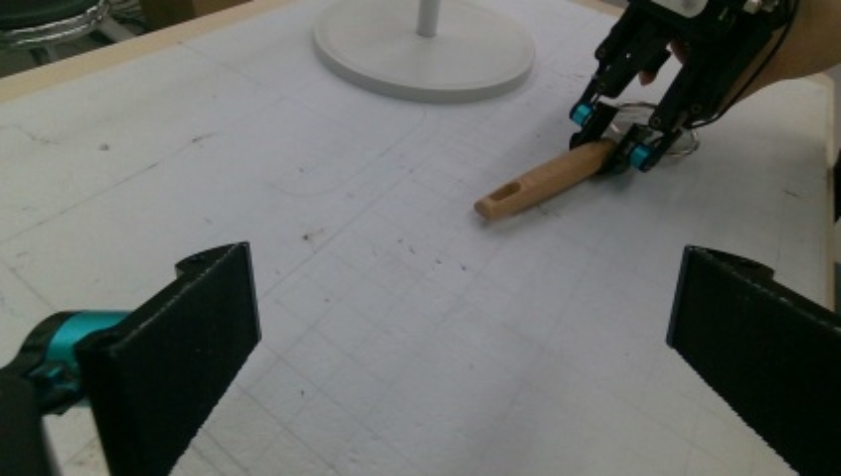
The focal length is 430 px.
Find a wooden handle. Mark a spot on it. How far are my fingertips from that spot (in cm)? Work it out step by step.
Where the fingertips would meet: pixel (457, 266), depth ~ 11.4 cm
Wooden handle: pixel (576, 163), depth ~ 28.7 cm
Ahead = object depth - fingertip depth = 28.7 - 11.4 = 17.3 cm
Right of the fingertips ~ 9.4 cm
Down from the fingertips ~ -5.7 cm
Distance = sqrt(ahead**2 + right**2 + down**2) = sqrt(17.3**2 + 9.4**2 + (-5.7)**2) = 20.5 cm
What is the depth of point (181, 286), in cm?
7.4
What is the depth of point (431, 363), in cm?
19.9
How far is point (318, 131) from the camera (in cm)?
31.1
